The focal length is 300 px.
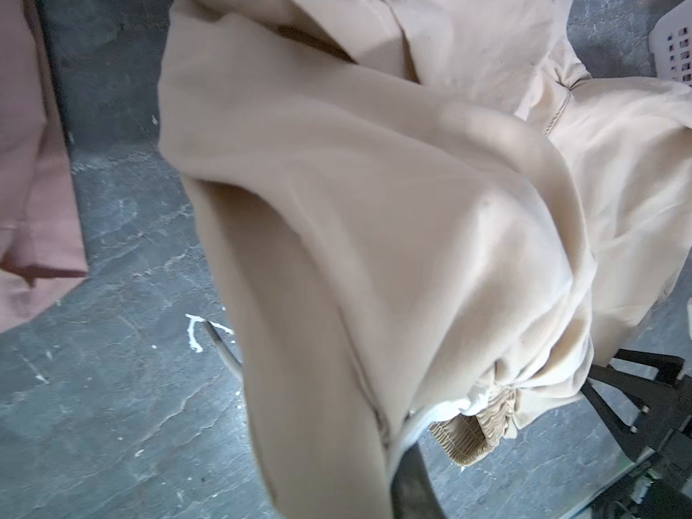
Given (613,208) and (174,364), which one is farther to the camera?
(613,208)

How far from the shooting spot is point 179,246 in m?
0.199

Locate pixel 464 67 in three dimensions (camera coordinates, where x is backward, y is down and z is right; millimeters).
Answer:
(-178, -113, 75)

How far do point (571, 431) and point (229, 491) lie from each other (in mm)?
380

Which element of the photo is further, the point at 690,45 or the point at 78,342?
the point at 690,45

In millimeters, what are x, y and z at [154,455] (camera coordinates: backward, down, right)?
(-216, 118, -121)

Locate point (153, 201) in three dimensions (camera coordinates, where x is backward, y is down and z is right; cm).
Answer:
(-19.2, -3.3, -11.2)

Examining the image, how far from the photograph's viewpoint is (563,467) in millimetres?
354

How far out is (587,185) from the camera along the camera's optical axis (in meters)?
0.233

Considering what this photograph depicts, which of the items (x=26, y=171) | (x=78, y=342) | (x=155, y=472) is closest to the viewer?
(x=26, y=171)

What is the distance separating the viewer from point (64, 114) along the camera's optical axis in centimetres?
17.5

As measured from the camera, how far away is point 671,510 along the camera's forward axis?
13.90 inches

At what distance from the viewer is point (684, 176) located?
0.826 ft

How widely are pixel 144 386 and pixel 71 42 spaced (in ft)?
0.603

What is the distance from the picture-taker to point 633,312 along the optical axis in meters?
0.277

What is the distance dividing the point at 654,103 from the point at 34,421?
49.6 centimetres

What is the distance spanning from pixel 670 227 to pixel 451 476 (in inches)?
12.51

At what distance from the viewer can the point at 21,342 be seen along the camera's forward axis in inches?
7.36

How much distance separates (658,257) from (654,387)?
0.415ft

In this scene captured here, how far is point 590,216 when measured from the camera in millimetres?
239

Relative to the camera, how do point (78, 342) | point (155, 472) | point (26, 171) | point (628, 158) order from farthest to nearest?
point (628, 158) → point (155, 472) → point (78, 342) → point (26, 171)

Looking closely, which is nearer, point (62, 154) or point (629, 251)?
point (62, 154)

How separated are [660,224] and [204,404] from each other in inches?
16.77
